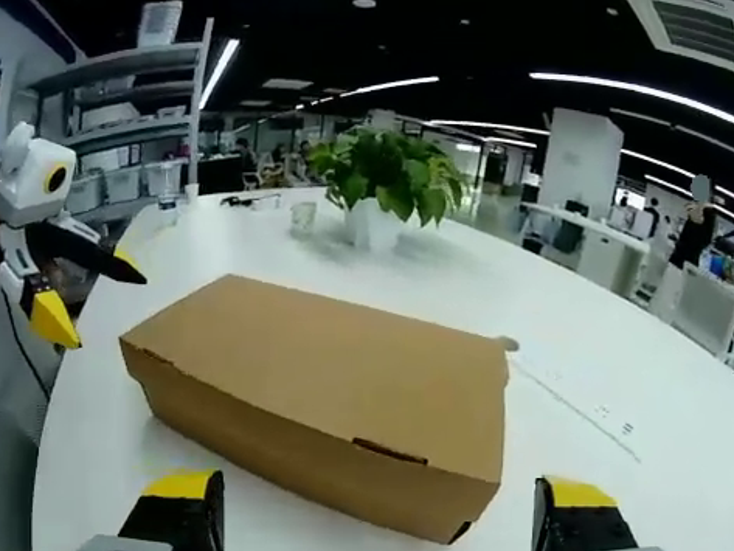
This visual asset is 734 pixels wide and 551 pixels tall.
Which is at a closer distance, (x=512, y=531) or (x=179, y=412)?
(x=512, y=531)

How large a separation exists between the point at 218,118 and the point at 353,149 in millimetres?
6494

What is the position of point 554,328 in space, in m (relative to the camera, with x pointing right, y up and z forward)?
(0.327, -0.083, 0.500)

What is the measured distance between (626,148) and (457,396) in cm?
676.5

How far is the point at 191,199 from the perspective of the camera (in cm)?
137.5

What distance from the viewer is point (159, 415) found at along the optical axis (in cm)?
24.3

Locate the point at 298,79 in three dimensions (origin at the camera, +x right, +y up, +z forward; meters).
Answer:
(-1.270, 3.711, 5.285)

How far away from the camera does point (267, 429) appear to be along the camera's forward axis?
176mm

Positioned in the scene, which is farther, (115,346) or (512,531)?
(115,346)

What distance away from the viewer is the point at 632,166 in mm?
4458

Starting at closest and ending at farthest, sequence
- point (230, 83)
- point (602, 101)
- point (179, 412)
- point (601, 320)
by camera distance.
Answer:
point (179, 412) → point (601, 320) → point (602, 101) → point (230, 83)

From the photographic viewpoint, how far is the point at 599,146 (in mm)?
4081

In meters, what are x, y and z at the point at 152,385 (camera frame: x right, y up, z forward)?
(-0.180, -0.085, 0.221)

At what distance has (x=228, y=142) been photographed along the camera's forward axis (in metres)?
5.606

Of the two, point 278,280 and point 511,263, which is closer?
point 278,280

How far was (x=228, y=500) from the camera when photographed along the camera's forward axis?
7.28 inches

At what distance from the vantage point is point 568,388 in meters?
0.345

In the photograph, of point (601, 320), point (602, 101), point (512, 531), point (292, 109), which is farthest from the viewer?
point (292, 109)

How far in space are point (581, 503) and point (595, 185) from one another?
5766mm

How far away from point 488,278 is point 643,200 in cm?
616.5

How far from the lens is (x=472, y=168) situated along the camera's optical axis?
5.717m

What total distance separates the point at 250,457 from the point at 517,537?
0.695 feet

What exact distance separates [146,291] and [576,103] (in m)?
5.942
